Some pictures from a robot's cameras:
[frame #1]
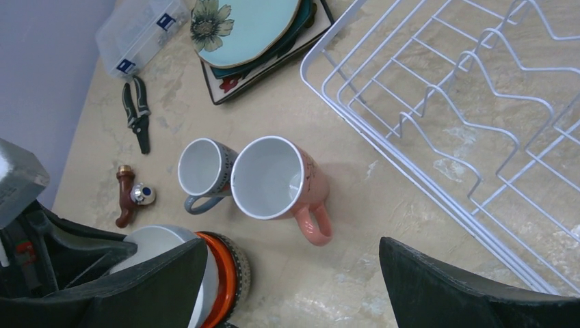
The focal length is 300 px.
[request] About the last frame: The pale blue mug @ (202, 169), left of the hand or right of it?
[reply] Looks like left.
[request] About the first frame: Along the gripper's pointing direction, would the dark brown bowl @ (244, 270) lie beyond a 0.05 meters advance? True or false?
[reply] True.
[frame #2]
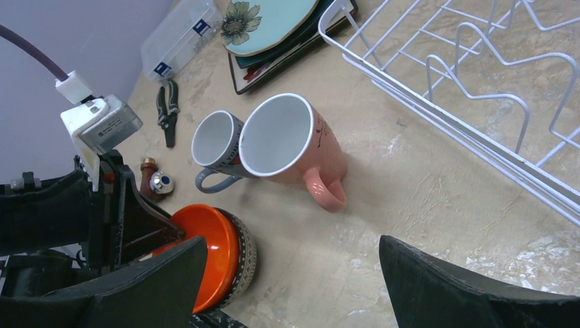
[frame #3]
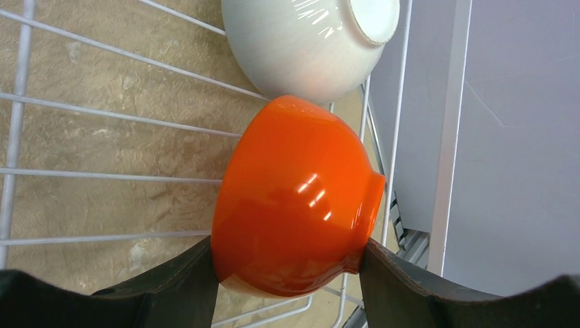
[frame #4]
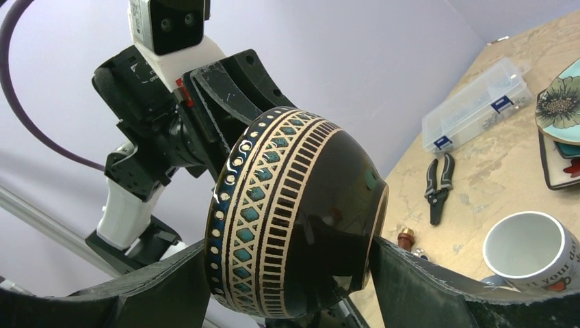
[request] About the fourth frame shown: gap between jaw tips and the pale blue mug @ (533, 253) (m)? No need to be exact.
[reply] roughly 0.27 meters
